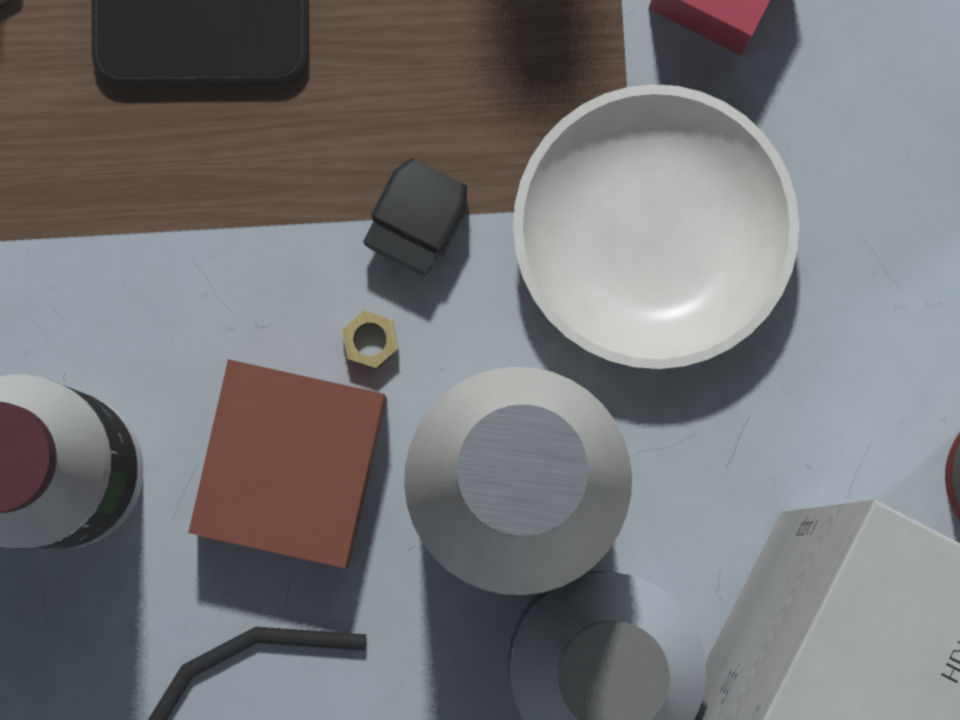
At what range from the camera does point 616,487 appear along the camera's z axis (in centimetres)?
68.5

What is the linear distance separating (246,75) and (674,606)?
0.730 ft

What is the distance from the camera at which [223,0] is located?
33.01 inches

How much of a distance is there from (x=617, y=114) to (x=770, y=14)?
62 mm

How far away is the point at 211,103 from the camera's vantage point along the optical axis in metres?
0.844

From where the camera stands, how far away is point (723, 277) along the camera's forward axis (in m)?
0.835

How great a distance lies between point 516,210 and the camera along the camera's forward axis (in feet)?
2.694

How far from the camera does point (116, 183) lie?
843 millimetres

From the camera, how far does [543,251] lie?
830 mm

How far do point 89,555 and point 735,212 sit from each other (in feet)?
0.755

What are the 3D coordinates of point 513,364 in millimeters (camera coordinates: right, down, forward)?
(11, 1, 838)

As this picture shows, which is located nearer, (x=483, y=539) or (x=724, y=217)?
(x=483, y=539)

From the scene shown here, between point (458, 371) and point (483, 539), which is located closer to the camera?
point (483, 539)

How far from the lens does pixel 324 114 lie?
844mm

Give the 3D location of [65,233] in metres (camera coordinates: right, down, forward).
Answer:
(-0.131, -0.040, 0.842)

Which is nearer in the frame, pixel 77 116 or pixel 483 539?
pixel 483 539

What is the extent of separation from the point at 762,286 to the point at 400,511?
0.133 meters
